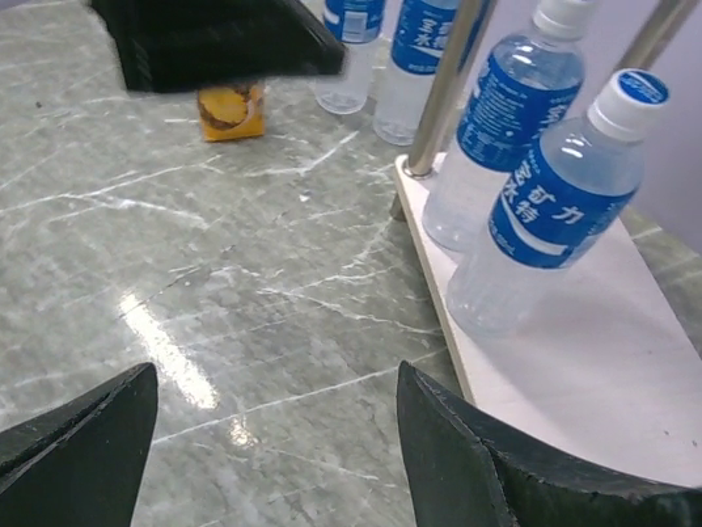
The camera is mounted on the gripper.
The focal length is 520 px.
Prompt: Which direction, right or left, do you sweep the bottle at [578, 176] to get it closer to the gripper, as the camera sees it?
Response: Left.

Prompt: Starting from the centre of the picture, which direction leads toward the white cap at [628, 105], left or right?
Response: Right.

Prompt: Suppose a fan blew on the white cap at [628, 105] from the side that faces the centre of the picture. Which way would it get pushed, left or right?
Response: Right.

